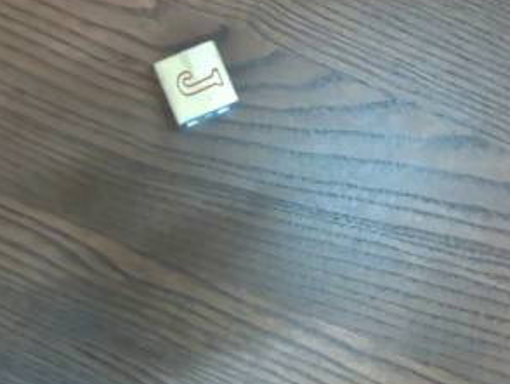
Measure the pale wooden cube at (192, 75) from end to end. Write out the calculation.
True size ≈ 3.2 cm
Edge pixels: (183, 52), (210, 117)
Size in pixels = sqrt((210 - 183)^2 + (117 - 52)^2) = 70 px
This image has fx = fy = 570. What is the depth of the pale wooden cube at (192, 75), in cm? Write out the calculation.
Distance from the camera = focal length * true size / size in pixels = 570 * 3.2 / 70 = 26.1 cm
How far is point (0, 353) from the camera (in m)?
0.274
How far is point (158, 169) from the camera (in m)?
0.283
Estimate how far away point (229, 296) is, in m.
0.282
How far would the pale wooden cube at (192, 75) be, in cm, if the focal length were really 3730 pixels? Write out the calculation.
Distance from the camera = focal length * true size / size in pixels = 3730 * 3.2 / 70 = 170.5 cm
